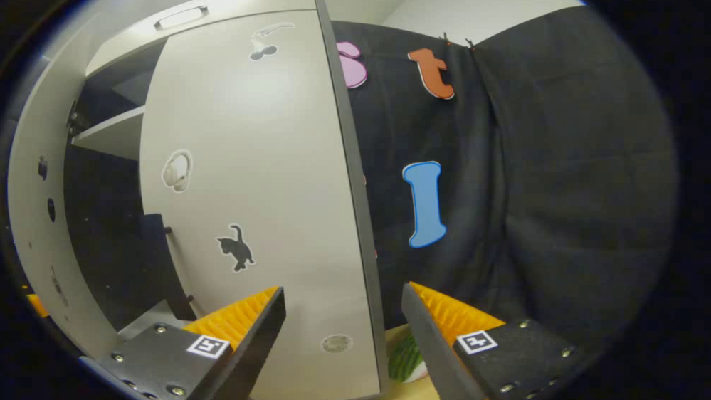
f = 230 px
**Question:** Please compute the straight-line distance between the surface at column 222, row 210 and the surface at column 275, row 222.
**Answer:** 62 millimeters

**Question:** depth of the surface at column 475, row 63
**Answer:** 787 millimeters

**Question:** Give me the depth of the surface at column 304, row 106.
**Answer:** 236 millimeters

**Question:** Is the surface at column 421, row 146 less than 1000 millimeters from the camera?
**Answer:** Yes

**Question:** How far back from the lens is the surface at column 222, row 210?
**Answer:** 218 millimeters

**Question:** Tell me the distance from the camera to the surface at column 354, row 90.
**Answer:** 626 millimeters

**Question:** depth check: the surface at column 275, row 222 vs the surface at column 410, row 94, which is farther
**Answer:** The surface at column 410, row 94

